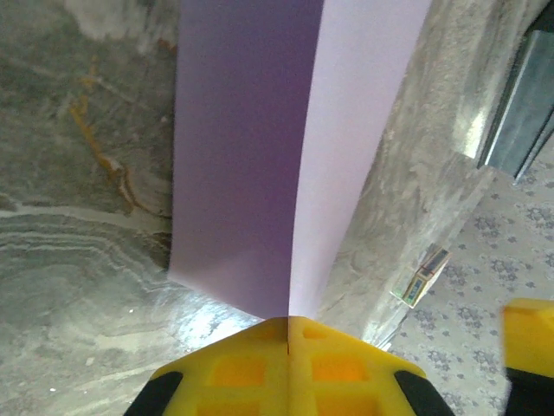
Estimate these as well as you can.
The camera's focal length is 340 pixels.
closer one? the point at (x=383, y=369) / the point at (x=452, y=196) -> the point at (x=383, y=369)
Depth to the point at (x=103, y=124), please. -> 6.0 centimetres
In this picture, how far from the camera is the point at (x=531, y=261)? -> 59.4 centimetres
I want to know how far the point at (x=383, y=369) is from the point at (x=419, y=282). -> 44.8 centimetres
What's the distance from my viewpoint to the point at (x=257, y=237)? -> 8.1 centimetres
